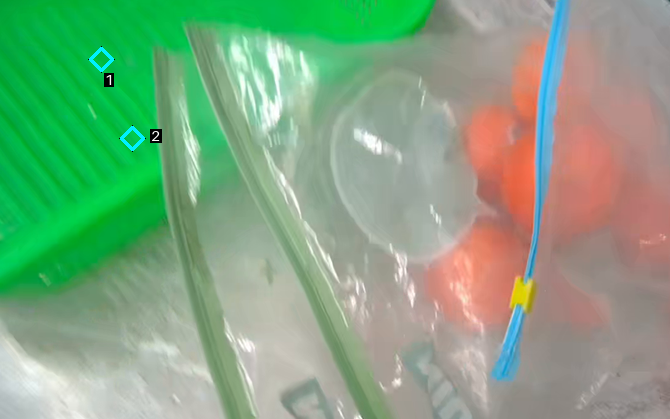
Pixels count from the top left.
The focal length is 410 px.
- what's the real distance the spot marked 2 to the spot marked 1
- Roughly 6.7 cm.
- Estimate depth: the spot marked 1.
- About 37.0 cm.
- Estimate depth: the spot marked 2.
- Close to 34.8 cm.
